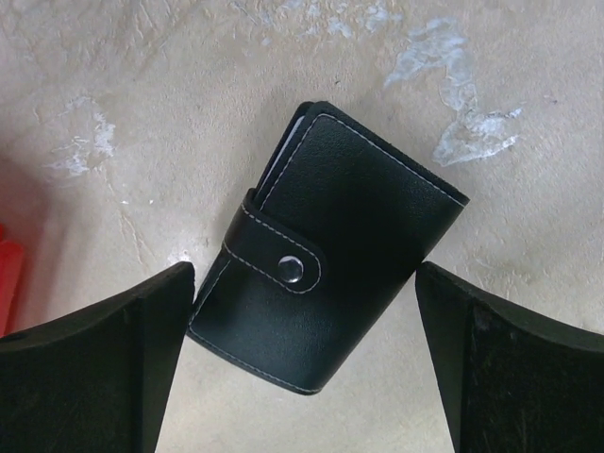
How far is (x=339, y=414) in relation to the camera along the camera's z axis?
0.654 feet

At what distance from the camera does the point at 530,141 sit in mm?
150

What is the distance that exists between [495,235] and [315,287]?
0.087 meters

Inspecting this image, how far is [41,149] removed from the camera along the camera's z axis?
159 mm

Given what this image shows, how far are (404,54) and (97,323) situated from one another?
137 millimetres

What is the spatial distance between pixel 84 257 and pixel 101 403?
4.44 inches

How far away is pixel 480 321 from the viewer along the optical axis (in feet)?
0.309

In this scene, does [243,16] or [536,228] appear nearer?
[243,16]

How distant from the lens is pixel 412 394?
0.634 feet

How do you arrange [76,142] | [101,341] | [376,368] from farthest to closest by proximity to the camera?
[376,368], [76,142], [101,341]

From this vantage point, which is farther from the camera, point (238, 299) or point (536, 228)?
point (536, 228)

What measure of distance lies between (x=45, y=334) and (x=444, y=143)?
0.482ft

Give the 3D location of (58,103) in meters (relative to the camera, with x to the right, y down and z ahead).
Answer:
(-0.105, -0.054, 0.153)

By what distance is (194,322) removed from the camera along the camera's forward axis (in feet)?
0.467

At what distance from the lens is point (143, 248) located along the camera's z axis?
17.1 centimetres

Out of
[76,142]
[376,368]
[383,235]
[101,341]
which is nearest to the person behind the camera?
[101,341]

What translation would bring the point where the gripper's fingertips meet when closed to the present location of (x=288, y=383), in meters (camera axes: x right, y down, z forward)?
(-0.007, 0.047, 0.003)

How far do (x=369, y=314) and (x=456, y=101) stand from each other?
91 mm

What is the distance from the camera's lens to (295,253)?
0.427ft

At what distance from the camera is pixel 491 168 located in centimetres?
15.4

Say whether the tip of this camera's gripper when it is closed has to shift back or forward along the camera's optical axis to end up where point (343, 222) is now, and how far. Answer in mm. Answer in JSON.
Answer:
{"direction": "back", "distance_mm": 19}

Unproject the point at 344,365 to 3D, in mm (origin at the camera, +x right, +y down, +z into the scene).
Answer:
(19, 68, 189)

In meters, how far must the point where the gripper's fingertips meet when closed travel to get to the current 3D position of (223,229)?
0.044

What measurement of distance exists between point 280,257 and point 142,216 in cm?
7.6

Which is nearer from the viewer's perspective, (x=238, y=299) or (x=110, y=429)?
(x=110, y=429)

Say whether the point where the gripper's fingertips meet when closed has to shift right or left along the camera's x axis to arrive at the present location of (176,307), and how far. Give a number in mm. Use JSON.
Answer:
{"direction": "left", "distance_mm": 44}

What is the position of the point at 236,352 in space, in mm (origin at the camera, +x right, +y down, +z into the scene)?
(-29, 48, 147)
